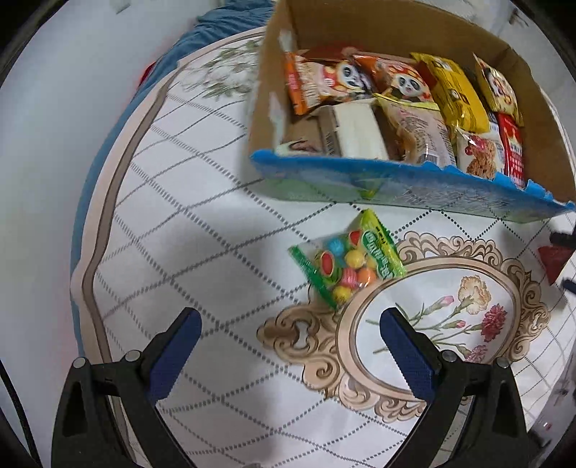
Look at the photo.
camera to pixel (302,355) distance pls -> Looks like 18.1 cm.
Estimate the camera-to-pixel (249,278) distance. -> Its depth is about 18.9 cm.
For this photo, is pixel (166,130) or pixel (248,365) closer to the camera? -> Pixel (248,365) is closer.
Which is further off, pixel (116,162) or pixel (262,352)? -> Looks like pixel (116,162).
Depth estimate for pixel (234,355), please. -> 16.8 cm from the camera.
